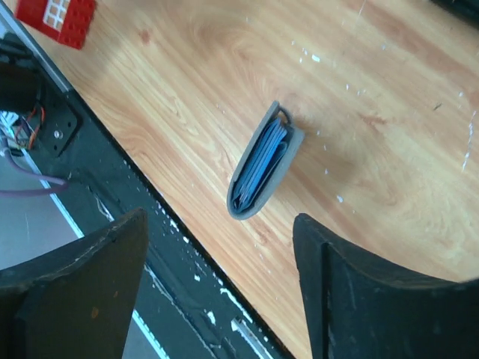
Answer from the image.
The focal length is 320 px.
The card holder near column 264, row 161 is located 118 millimetres from the end effector's fingertips.
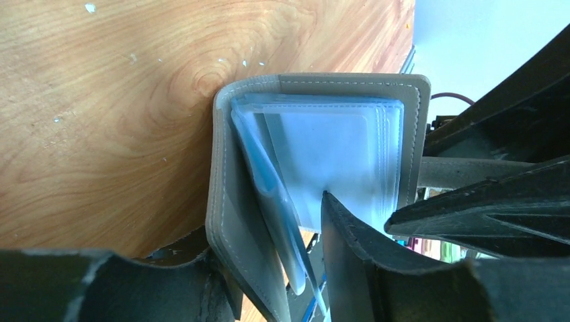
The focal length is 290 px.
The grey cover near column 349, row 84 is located 63 millimetres from the end effector's fingertips.
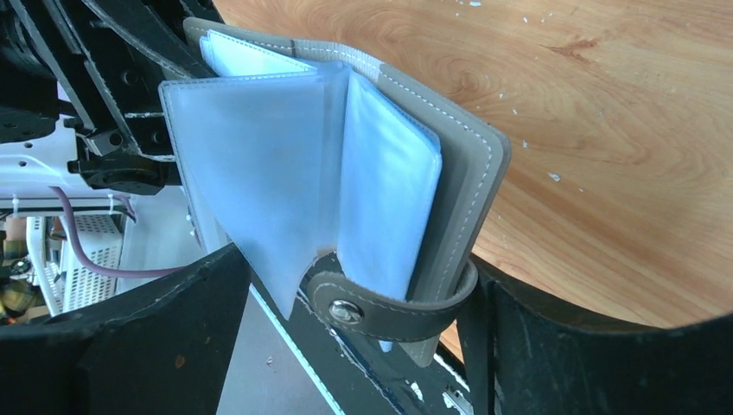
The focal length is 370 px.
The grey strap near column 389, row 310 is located 61 millimetres from the end effector's fingertips.
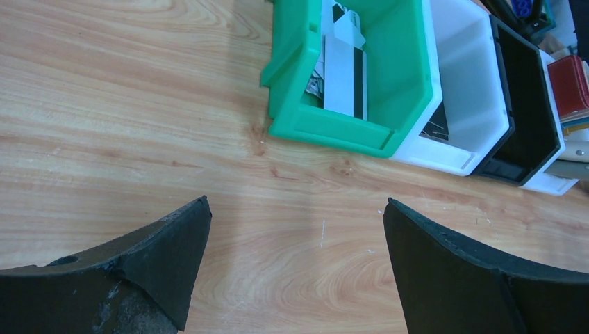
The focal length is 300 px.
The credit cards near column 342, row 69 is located 177 millimetres from the end effector's fingertips.
